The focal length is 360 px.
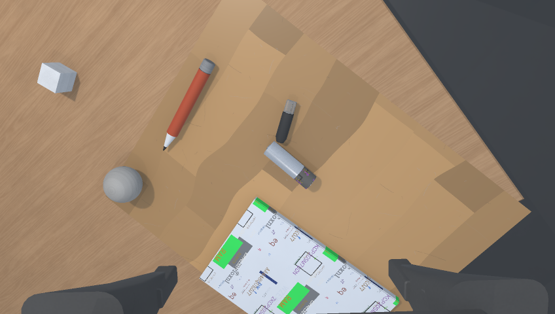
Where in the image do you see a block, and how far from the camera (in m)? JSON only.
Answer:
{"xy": [56, 77], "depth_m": 0.471}

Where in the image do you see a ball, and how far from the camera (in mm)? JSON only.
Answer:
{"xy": [122, 184], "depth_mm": 474}

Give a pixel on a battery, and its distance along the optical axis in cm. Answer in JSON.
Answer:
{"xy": [290, 165], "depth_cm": 44.1}

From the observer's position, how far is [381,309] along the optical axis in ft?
1.570

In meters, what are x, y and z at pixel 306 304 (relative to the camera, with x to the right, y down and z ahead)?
(0.041, 0.207, 0.502)

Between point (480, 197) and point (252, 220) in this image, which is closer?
point (480, 197)

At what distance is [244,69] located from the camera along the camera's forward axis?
443 mm

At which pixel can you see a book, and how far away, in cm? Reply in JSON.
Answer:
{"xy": [288, 271], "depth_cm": 49.4}

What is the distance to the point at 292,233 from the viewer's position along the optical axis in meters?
0.478

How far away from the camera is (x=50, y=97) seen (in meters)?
0.516

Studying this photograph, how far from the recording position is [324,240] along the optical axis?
18.93 inches

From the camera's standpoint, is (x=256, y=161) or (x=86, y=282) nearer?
(x=256, y=161)

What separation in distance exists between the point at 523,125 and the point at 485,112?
0.408 feet

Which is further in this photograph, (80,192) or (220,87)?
(80,192)

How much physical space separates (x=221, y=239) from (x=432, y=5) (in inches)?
39.92

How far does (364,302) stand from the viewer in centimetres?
48.1

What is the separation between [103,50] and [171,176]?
0.191 meters

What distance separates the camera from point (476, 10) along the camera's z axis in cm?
109.5

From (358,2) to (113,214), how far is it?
17.84 inches

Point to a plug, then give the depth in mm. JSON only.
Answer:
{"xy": [285, 121], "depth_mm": 434}

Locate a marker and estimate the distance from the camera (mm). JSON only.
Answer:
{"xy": [189, 101], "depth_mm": 454}

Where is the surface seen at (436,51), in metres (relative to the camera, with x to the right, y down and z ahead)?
(0.511, -0.339, 1.149)

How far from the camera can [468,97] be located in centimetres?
116.5
